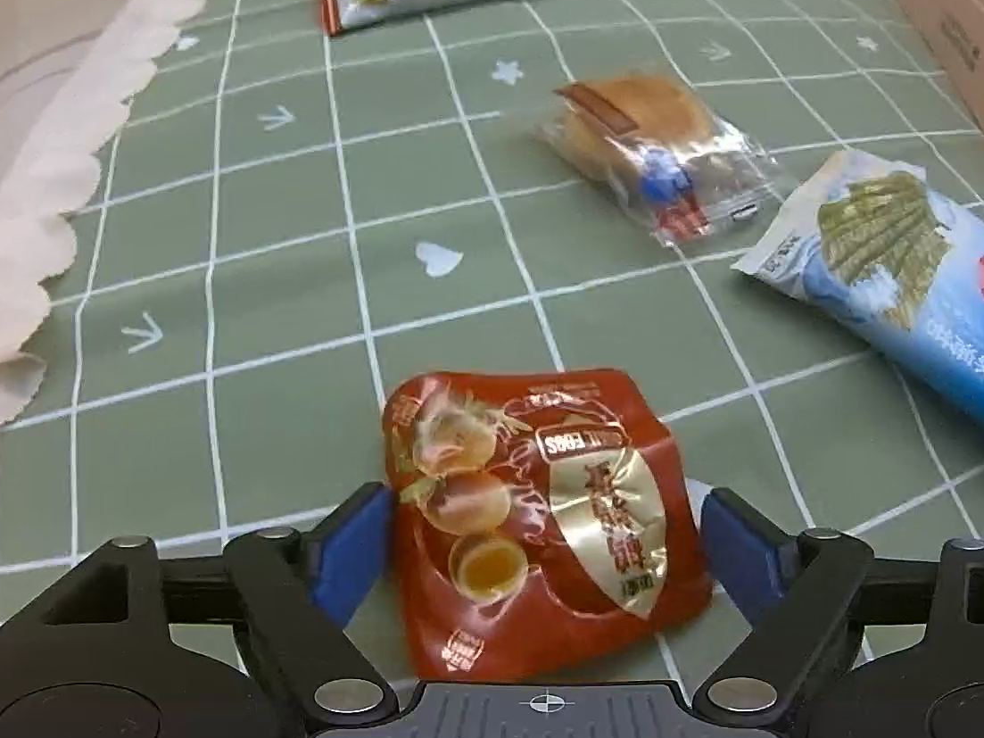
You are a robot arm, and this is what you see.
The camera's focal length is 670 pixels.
The width of the red snack packet is 6 centimeters.
The estimated distance from the red snack packet at [537, 523] to the green checked tablecloth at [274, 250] is 14 centimeters.
As for the red snack packet and the green checked tablecloth, the farther away is the green checked tablecloth.
